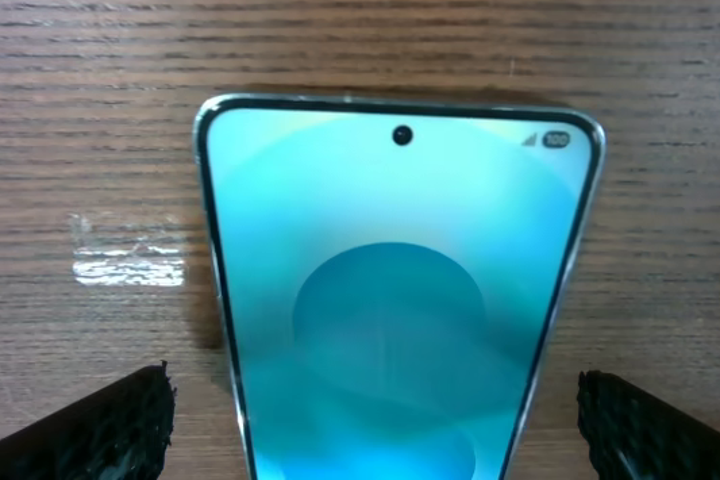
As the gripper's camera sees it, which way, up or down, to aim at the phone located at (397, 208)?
up
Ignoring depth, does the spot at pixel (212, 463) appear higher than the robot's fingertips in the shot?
no
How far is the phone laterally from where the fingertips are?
right by 0.3 cm
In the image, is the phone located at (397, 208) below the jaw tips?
no
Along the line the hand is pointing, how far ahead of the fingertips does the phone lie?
around 0.7 cm
